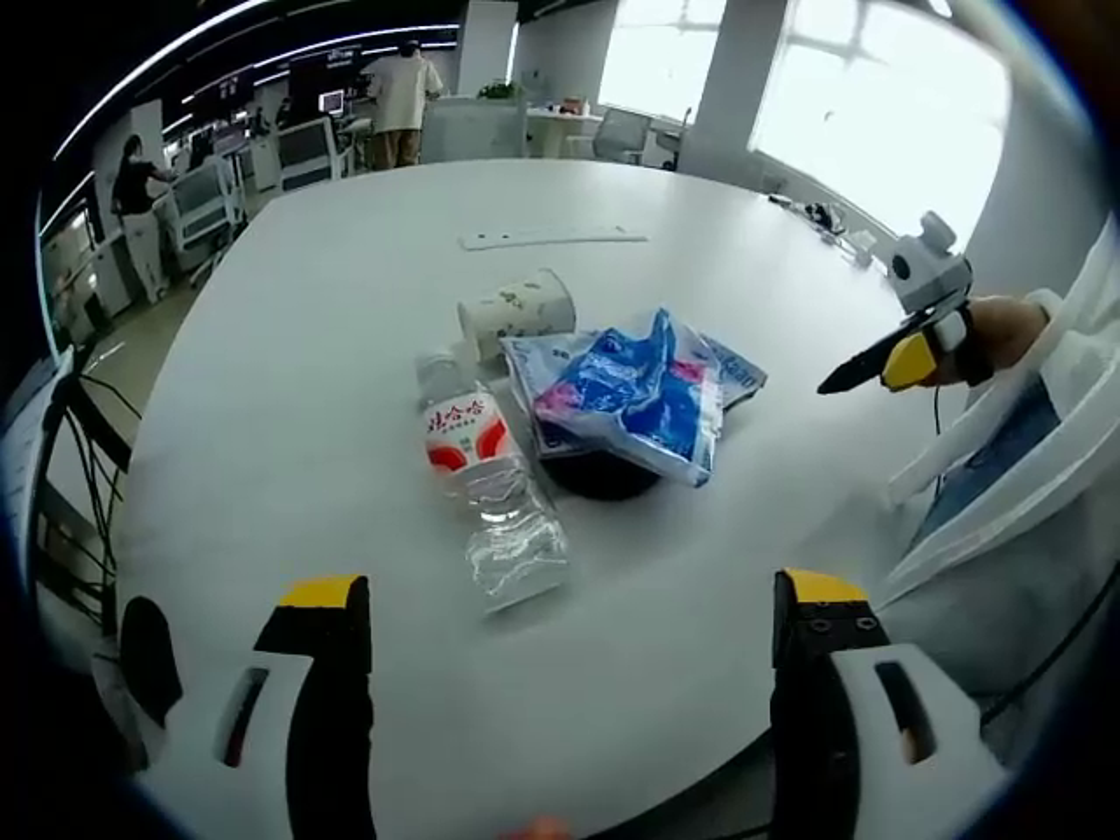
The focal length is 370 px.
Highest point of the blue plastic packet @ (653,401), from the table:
8.4cm
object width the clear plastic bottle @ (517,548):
4.3cm
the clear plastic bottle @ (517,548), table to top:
5.8cm
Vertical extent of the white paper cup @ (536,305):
6.4cm
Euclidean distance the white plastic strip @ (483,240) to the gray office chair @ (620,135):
282.5cm
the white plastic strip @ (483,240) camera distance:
45.9cm
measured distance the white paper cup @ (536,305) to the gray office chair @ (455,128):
150.4cm
